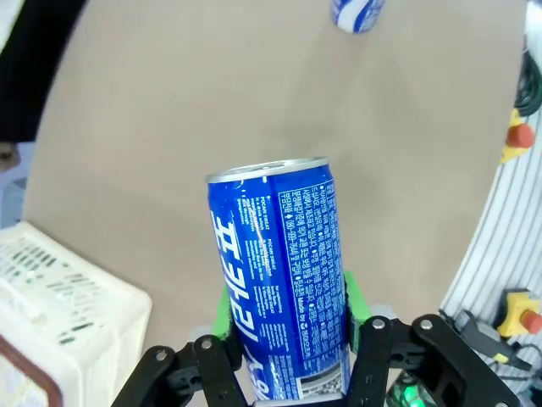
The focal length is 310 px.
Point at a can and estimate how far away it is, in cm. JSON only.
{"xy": [273, 209], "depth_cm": 9.8}
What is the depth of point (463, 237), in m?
0.321
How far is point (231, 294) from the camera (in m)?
0.113
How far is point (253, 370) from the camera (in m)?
0.116
